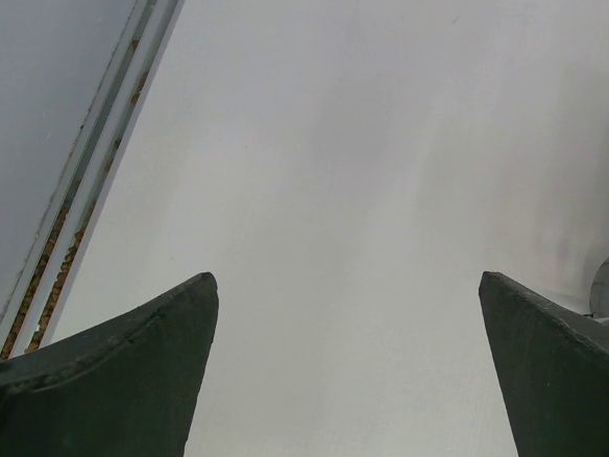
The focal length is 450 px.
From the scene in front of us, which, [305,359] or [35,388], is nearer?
[35,388]

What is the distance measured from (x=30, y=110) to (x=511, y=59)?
1.332 ft

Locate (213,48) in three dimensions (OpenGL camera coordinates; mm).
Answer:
(-79, 158, -404)

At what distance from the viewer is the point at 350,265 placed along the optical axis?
1.177 ft

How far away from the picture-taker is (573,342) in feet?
0.271

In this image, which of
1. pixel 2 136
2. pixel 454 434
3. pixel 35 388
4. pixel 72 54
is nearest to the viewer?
pixel 35 388

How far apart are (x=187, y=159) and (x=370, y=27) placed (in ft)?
0.650

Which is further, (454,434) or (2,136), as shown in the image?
(2,136)

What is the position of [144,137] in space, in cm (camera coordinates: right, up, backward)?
(-13.4, 7.7, -39.4)

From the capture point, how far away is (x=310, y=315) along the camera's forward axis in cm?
35.5

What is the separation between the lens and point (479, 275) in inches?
13.68

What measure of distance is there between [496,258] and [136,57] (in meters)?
0.374

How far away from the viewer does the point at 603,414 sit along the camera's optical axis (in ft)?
0.237

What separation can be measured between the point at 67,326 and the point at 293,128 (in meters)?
0.239

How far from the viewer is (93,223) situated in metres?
0.385

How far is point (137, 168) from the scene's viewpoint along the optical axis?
390mm

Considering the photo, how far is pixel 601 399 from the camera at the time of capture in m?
0.073

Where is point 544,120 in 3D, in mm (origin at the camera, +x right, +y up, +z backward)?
(208, 94, -366)

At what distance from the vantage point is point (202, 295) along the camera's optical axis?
13.9 cm

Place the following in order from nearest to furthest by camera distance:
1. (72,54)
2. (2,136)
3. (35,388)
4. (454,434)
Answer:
(35,388), (454,434), (2,136), (72,54)

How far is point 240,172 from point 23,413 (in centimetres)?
32.3

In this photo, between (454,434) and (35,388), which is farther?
(454,434)

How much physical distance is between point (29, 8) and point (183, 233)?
0.199m
